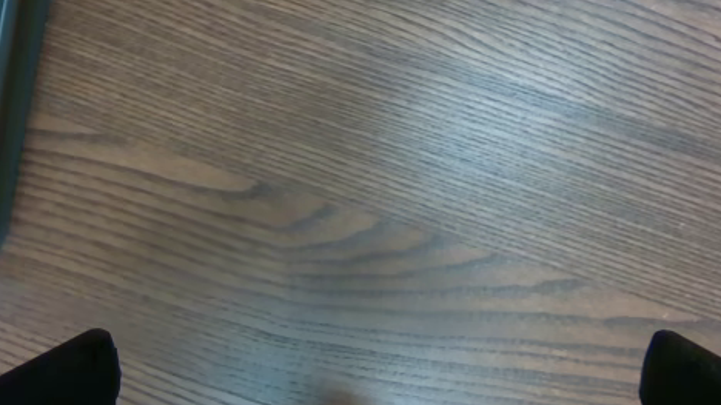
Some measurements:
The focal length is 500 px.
- Compute the norm of the vector from the point at (x=479, y=250) to the point at (x=430, y=134). Use meters. Answer in JSON.
- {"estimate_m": 0.068}
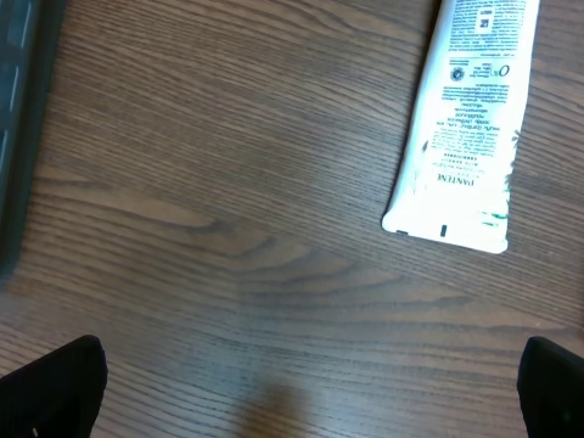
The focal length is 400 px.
- Compute the norm of the vector from the point at (x=331, y=147) to the white tube @ (x=462, y=122). Use meters. Answer in JSON.
- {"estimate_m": 0.083}
